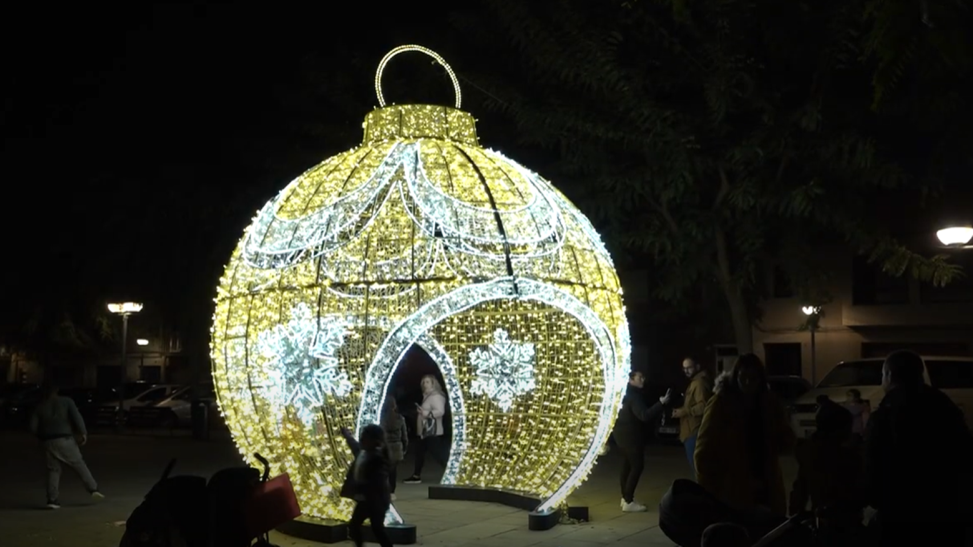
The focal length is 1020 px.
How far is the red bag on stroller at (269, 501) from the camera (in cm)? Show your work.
Edge pixels: (245, 516), (295, 493)
Physical size ≈ 26.5 cm
Size in pixels = √((295 - 245)² + (516 - 493)²) = 55 px
Depth = focal length × physical size / size in pixels = 1020 × 26.5 / 55 = 491.5 cm
